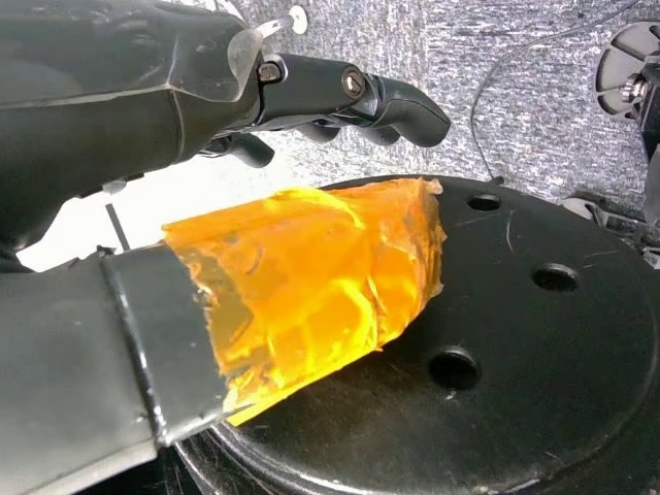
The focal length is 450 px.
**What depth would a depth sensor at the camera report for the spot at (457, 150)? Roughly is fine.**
It's roughly 0.83 m from the lens.

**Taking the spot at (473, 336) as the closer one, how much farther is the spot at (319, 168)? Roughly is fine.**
Close to 1.04 m.

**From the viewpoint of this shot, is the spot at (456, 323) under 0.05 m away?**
no

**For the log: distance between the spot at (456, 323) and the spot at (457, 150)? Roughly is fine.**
Approximately 0.79 m.

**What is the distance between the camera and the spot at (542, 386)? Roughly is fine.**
Depth: 0.08 m.

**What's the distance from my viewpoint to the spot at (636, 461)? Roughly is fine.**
0.07 m or so.

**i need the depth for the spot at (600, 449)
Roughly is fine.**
0.07 m or so.

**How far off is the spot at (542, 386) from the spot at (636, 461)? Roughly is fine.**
The distance is about 0.02 m.

